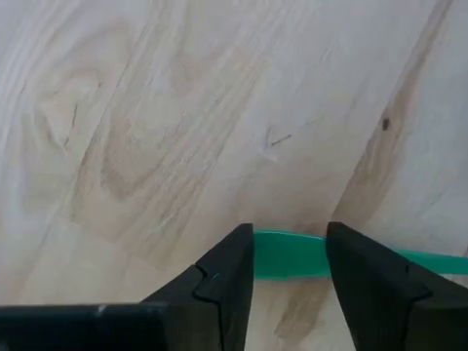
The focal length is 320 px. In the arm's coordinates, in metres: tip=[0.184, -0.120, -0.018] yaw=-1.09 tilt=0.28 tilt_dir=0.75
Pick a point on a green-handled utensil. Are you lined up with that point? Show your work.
Green-handled utensil: at (286, 255)
Going straight down, the gripper lands at: (288, 233)
Error right in the image ≈ -0.001 m
Error up in the image ≈ -0.005 m
Image right, in the arm's axes = (cos(yaw), sin(yaw)) = (cos(-1.09), sin(-1.09)) = (0.462, -0.887)
Image up, in the arm's axes = (-sin(yaw), cos(yaw)) = (0.887, 0.462)
Move = error right · image right + error up · image up = -0.001 · (0.462, -0.887) + (-0.005) · (0.887, 0.462) = (-0.005, -0.001) m
New position = tip + move = (0.184, -0.120) + (-0.005, -0.001) = (0.179, -0.121) m
Distance to move = √((-0.005)² + (-0.001)²) = 0.005 m
Lined up (within 0.02 m)? 0.005 < 0.02, so yes
